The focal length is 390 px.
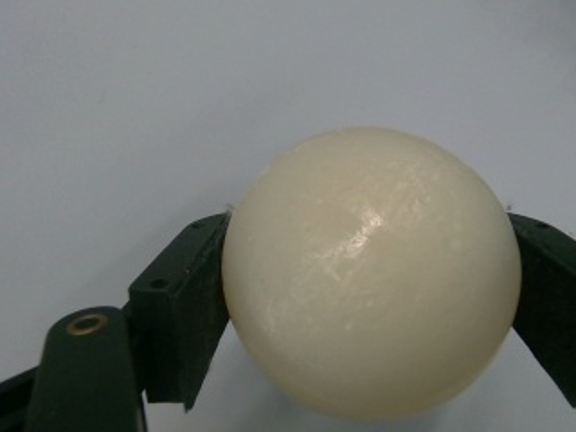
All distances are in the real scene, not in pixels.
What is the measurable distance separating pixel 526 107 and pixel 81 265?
0.694 ft

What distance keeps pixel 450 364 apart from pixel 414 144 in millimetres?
44

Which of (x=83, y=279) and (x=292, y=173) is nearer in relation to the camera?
(x=292, y=173)

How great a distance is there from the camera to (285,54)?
8.02 inches

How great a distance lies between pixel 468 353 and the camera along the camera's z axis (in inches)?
2.64

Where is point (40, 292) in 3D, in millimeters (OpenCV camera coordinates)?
(-93, 29, 154)

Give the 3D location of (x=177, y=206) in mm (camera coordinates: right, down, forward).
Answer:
(-46, -4, 167)

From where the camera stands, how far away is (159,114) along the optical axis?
0.19 m

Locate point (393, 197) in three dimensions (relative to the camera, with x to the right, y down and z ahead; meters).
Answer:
(0.020, -0.004, 0.073)

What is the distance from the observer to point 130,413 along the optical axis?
50 millimetres

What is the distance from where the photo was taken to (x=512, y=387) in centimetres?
12.8

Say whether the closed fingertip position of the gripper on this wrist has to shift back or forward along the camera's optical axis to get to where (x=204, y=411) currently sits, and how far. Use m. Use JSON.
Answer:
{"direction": "forward", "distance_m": 0.021}

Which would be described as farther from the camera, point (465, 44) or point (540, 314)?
point (465, 44)

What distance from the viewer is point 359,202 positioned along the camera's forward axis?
0.240 ft

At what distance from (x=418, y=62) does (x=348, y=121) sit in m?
0.06

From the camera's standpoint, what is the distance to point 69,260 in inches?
6.28

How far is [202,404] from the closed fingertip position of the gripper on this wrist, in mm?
78

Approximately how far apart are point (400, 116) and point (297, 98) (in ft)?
0.17

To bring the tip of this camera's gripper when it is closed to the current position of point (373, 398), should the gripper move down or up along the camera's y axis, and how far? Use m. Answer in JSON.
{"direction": "down", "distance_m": 0.025}

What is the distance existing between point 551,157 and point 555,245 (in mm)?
119

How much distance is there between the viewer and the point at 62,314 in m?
0.15

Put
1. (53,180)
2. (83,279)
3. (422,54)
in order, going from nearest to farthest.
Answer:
(83,279)
(53,180)
(422,54)

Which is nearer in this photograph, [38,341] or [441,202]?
[441,202]

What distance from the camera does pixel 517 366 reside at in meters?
0.13

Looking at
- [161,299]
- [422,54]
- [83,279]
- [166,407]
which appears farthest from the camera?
[422,54]

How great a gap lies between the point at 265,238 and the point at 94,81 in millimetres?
171

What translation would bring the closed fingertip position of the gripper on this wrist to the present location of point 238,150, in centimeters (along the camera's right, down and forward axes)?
(-4.2, -3.6, 6.7)
